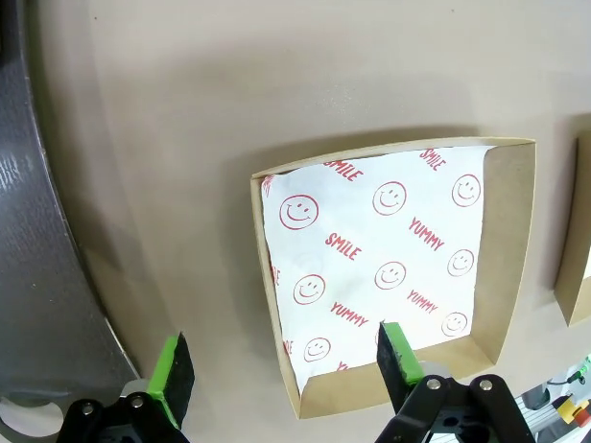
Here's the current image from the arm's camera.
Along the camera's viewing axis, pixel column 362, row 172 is 0.155 m out.
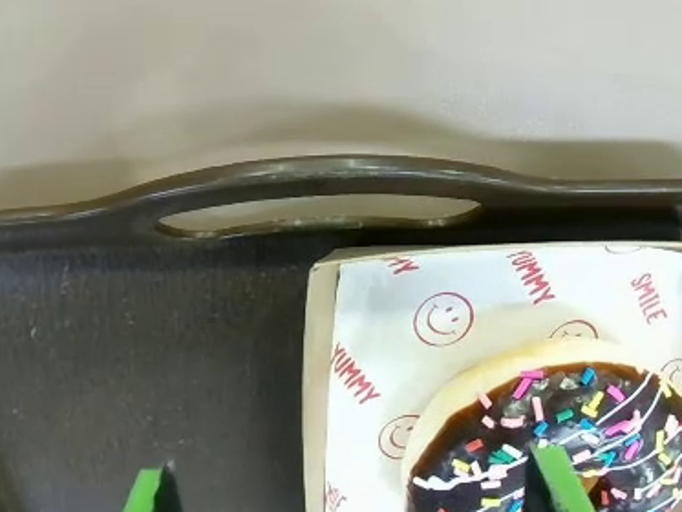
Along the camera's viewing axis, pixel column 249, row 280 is 0.193 m out.
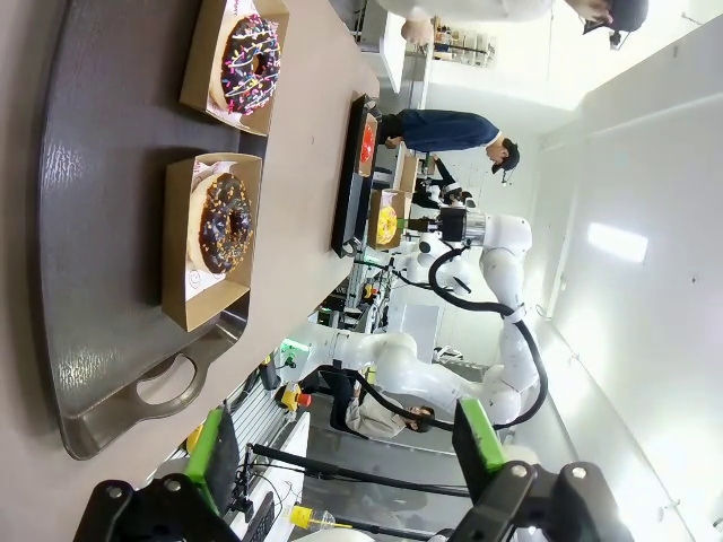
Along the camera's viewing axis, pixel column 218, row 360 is 0.482 m out.
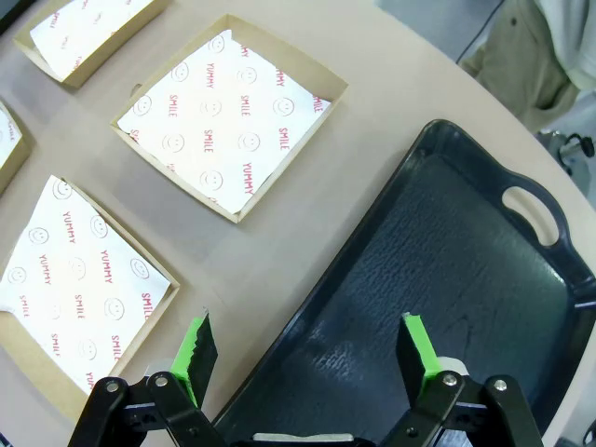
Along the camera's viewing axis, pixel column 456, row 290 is 0.262 m out.
